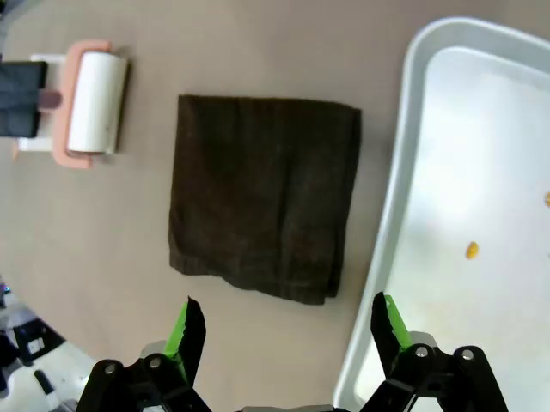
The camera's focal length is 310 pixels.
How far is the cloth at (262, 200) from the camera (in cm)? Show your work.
Real span ≈ 15.9 cm
Edge pixels: (255, 289), (271, 99)
Span in pixels = √((271 - 255)² + (289 - 99)²) = 191 px
Depth = focal length · real span / span in pixels = 310 · 15.9 / 191 = 25.8 cm
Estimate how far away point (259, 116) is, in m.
0.246
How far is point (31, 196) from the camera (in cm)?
40.7
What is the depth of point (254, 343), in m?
0.284
